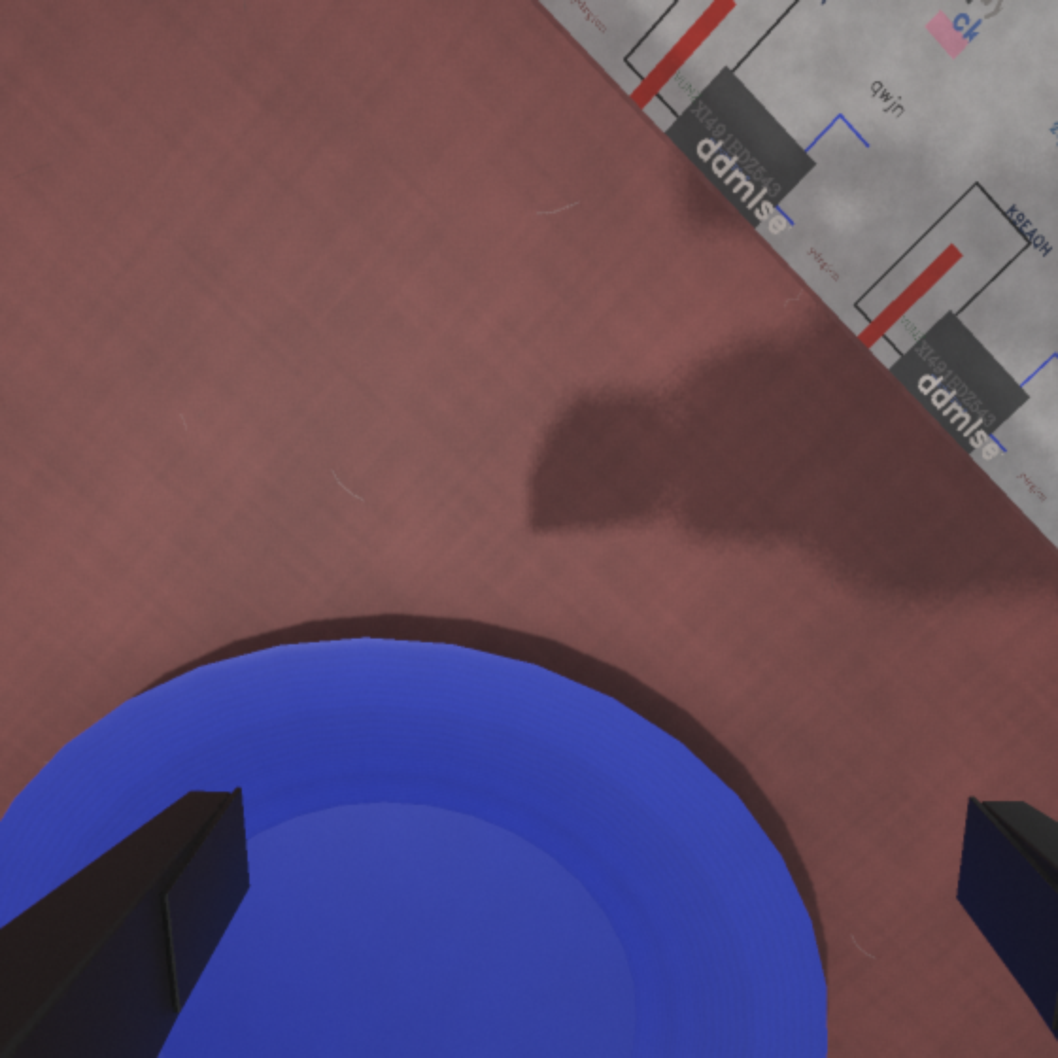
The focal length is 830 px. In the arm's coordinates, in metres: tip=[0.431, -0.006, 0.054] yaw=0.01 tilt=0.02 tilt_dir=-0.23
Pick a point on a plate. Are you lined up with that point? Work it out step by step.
Plate: pixel (444, 864)
Spot straight below the gripper: (562, 554)
Offset right in the image ≈ -0.033 m
Offset up in the image ≈ -0.091 m
Image right, in the arm's axes = (cos(yaw), sin(yaw)) = (cos(0.01), sin(0.01)) = (1.000, 0.010)
Image up, in the arm's axes = (-sin(yaw), cos(yaw)) = (-0.010, 1.000)
Move = offset right * image right + offset up * image up = -0.033 * (1.000, 0.010) + (-0.091) * (-0.010, 1.000) = (-0.032, -0.091) m
Target = tip + move = (0.431, -0.006) + (-0.032, -0.091) = (0.399, -0.097) m
Distance to move = sqrt((-0.032)^2 + (-0.091)^2) = 0.096 m
Lined up (within 0.02 m)? 0.096 >= 0.02, so no
